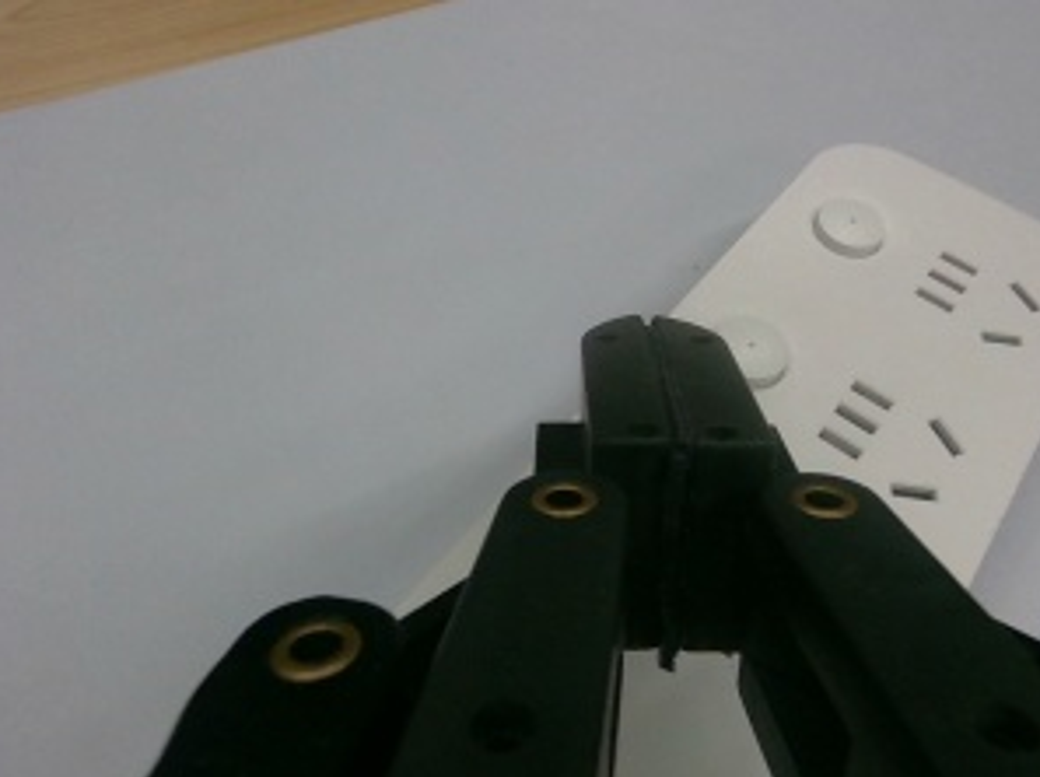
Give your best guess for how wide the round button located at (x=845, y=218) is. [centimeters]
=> About 1.5cm, judging by the image.
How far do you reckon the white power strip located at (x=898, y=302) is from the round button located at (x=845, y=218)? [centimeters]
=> Somewhere around 2.2cm.
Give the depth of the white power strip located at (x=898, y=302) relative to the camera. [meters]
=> That's 0.148m.
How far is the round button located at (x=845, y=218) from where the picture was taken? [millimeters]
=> I'd estimate 157mm.
